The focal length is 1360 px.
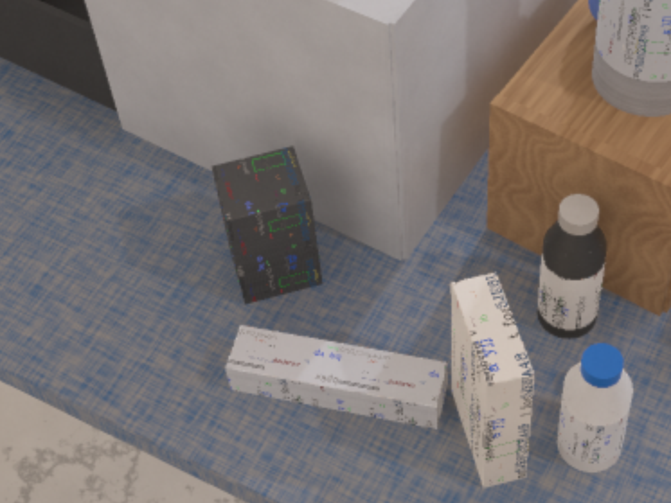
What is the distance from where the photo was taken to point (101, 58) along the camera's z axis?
1261 millimetres

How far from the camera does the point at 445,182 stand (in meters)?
1.205

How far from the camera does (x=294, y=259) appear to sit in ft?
3.779

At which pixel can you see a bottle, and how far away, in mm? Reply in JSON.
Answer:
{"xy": [572, 270], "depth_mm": 1061}

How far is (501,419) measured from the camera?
3.229 ft

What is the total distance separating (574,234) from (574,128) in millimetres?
86

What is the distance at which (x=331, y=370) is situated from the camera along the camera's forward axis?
1098mm

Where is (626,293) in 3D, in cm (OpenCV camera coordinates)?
(24.8, 3.6, 115.4)

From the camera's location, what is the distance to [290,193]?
1.099m

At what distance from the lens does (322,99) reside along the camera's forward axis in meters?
1.083

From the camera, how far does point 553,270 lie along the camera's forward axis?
1.075 m

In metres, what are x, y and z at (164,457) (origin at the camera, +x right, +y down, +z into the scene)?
(-0.140, 0.168, 1.124)
